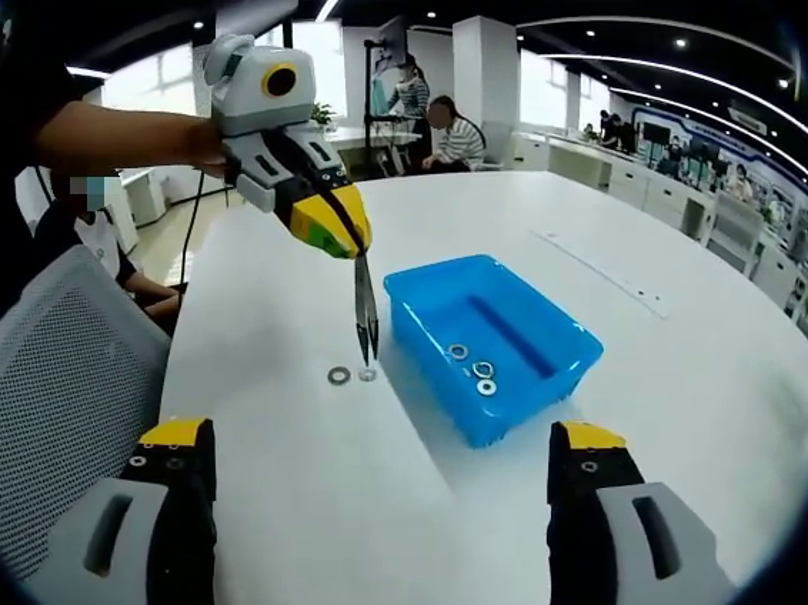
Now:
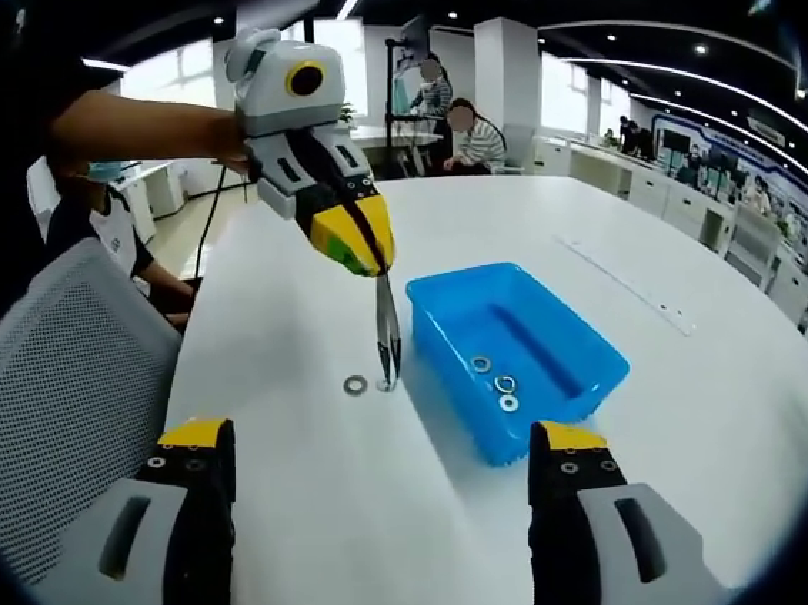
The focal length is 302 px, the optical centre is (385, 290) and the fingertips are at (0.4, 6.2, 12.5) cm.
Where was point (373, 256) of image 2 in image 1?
[351, 237]
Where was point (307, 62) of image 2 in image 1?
[281, 64]
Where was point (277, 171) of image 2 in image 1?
[256, 167]
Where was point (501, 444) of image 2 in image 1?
[481, 426]
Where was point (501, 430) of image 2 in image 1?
[480, 412]
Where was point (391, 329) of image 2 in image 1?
[369, 312]
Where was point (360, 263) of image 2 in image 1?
[339, 245]
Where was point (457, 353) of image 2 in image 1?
[435, 342]
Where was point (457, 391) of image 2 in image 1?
[436, 378]
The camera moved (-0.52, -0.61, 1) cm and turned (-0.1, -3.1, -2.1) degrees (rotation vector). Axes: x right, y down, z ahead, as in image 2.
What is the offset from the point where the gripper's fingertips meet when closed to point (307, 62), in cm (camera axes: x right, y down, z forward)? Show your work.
Match in image 1: (281, 64)
Lens distortion: too large to triangulate
Depth ≈ 14.7 cm
Right of the camera ≈ -5.0 cm
Down from the camera ≈ -14.5 cm
Offset = (right, down, depth) − fingertips = (-5.0, -14.5, 14.7) − (0.4, 6.2, 12.5) = (-5.4, -20.7, 2.2) cm
Would closing now pinch that exact spot? no
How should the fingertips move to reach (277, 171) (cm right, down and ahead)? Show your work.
Match in image 1: (256, 167)
Lens distortion: too large to triangulate
Depth ≈ 17.3 cm
Right of the camera ≈ -6.9 cm
Down from the camera ≈ -7.5 cm
Offset = (right, down, depth) − fingertips = (-6.9, -7.5, 17.3) − (0.4, 6.2, 12.5) = (-7.3, -13.7, 4.8) cm
Would closing now pinch that exact spot? no
